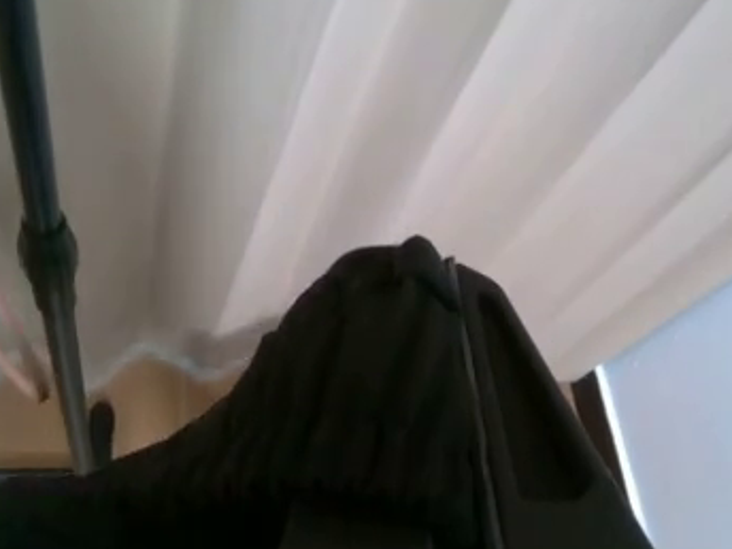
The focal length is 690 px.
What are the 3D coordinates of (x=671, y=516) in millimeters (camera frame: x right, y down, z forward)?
(564, 445, 1233)

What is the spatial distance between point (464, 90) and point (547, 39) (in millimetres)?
93

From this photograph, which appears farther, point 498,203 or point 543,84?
point 498,203

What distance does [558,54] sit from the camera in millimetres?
688

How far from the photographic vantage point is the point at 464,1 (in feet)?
2.067

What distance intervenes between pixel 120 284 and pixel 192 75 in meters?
0.411

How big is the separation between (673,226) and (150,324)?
2.794 ft

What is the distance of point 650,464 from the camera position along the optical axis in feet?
4.257

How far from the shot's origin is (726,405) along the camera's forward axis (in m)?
1.142

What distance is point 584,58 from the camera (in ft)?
2.277

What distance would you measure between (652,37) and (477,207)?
1.001ft

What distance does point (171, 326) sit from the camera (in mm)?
1173

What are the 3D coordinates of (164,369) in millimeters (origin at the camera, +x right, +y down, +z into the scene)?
(-372, 177, 1281)

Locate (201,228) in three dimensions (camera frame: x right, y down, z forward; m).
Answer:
(-0.218, -0.060, 0.929)

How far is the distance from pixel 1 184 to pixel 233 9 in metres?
0.386

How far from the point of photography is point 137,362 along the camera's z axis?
49.63 inches

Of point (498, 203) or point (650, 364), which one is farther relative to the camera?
point (650, 364)

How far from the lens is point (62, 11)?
2.012 feet

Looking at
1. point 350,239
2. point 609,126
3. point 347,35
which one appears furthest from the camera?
point 350,239

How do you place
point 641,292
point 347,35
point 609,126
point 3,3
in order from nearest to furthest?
point 3,3 < point 347,35 < point 609,126 < point 641,292

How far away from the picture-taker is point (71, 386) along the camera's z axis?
1.972ft

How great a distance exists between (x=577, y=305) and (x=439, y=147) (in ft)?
1.738

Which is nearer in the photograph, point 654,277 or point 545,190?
point 545,190
